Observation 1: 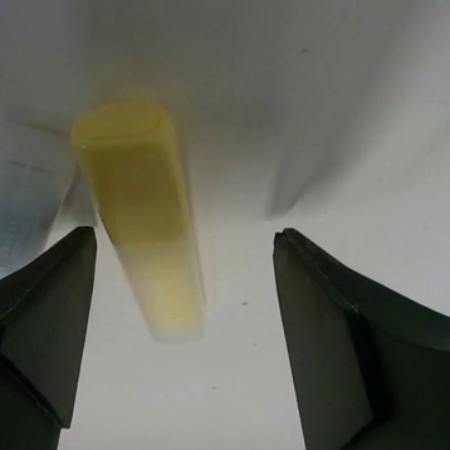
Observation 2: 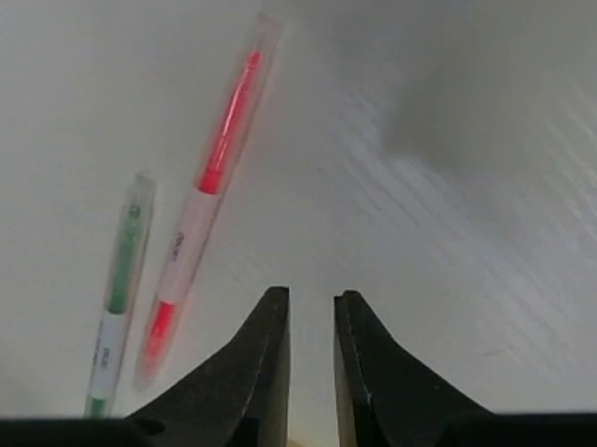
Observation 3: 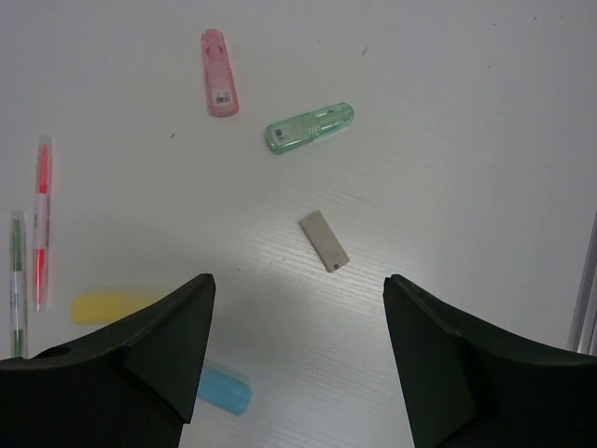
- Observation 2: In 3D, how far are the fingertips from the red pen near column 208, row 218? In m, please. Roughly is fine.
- 0.07 m
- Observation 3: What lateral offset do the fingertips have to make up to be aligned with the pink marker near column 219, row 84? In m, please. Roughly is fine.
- 0.07 m to the left
